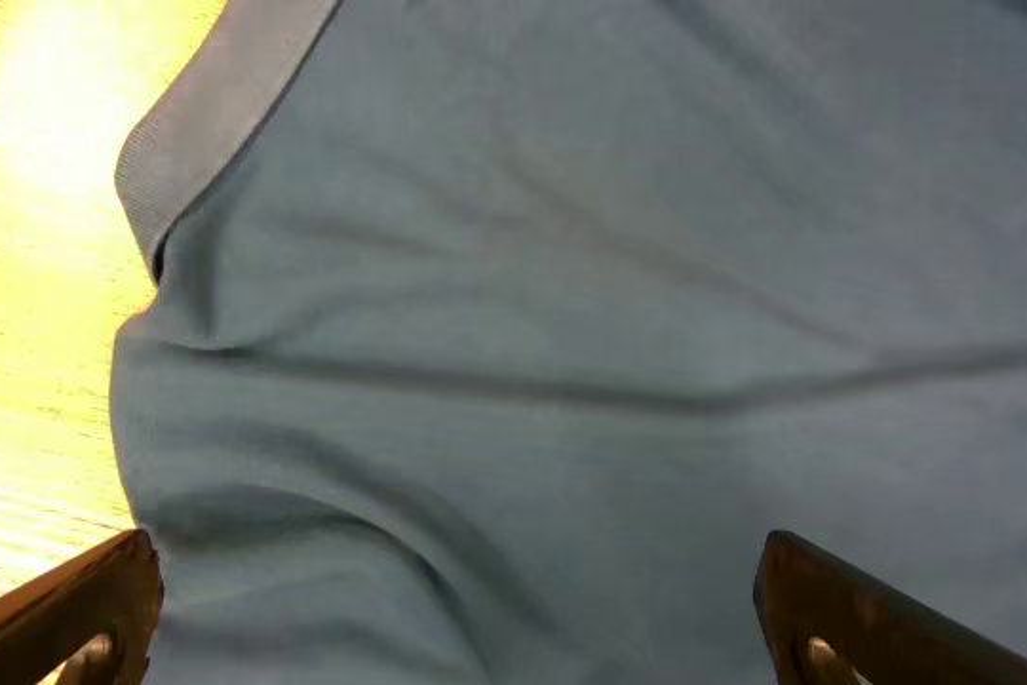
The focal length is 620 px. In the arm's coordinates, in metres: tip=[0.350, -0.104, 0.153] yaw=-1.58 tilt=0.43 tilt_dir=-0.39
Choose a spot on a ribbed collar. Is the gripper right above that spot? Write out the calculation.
Ribbed collar: at (217, 115)
Going straight down, the gripper lands at: (394, 399)
Offset right in the image ≈ -0.068 m
Offset up in the image ≈ 0.112 m
Image right, in the arm's axes = (cos(yaw), sin(yaw)) = (cos(-1.58), sin(-1.58)) = (-0.009, -1.000)
Image up, in the arm's axes = (-sin(yaw), cos(yaw)) = (1.000, -0.009)
Move = offset right * image right + offset up * image up = -0.068 * (-0.009, -1.000) + 0.112 * (1.000, -0.009) = (0.113, 0.067) m
Target = tip + move = (0.350, -0.104) + (0.113, 0.067) = (0.463, -0.037) m
Distance to move = sqrt(0.113^2 + 0.067^2) = 0.131 m
Lined up (within 0.02 m)? 0.131 >= 0.02, so no
